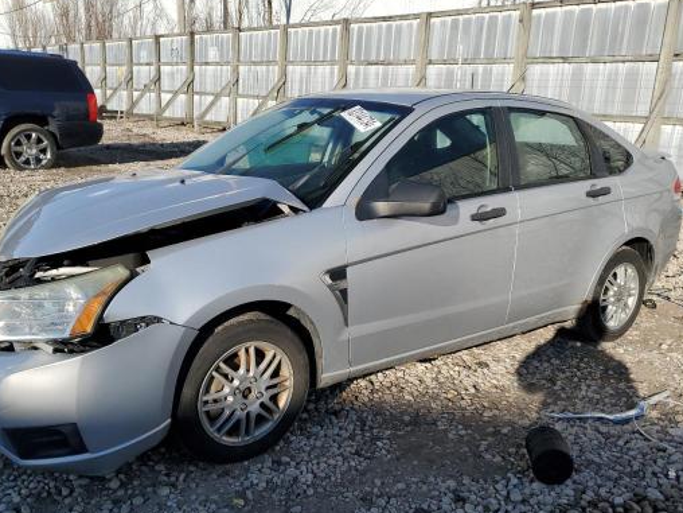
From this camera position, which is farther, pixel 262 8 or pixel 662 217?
pixel 262 8

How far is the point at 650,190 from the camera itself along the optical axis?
4467mm

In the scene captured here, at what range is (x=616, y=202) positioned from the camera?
4.22 metres

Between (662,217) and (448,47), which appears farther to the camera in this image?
(448,47)

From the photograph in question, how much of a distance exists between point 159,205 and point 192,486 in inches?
49.3

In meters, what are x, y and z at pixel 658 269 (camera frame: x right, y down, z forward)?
(2.23, 0.10, 4.72)

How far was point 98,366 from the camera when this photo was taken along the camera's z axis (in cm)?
244

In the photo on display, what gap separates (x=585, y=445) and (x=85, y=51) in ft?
88.9

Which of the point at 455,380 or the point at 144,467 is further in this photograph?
the point at 455,380

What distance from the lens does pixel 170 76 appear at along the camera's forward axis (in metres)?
21.0

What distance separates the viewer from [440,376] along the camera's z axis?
3.91 m

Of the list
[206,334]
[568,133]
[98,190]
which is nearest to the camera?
[206,334]

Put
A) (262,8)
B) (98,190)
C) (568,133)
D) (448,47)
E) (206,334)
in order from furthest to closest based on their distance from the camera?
1. (262,8)
2. (448,47)
3. (568,133)
4. (98,190)
5. (206,334)

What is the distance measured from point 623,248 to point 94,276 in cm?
335

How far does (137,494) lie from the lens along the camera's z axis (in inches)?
108

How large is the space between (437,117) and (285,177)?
86 cm

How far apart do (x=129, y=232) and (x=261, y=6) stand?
84.7 feet

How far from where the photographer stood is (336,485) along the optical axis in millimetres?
2858

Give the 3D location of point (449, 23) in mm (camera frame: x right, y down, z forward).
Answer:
(1993, -4296, 12389)

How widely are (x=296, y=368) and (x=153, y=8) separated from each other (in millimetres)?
33884

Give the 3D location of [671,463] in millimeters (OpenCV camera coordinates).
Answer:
(1561, 982, 3133)

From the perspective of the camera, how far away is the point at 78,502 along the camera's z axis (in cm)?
267

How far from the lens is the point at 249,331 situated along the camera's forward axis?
110 inches
